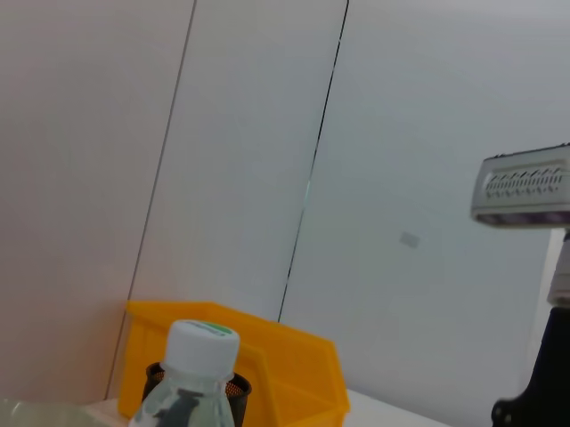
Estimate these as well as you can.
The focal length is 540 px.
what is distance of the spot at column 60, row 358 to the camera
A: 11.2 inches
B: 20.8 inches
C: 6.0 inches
B
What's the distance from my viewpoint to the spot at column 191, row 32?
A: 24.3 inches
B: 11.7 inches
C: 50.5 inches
A
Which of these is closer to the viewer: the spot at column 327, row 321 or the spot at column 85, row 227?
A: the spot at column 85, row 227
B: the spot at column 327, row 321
A
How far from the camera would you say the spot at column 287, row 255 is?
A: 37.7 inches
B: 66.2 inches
A
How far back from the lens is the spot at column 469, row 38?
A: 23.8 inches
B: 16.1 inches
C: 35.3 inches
C
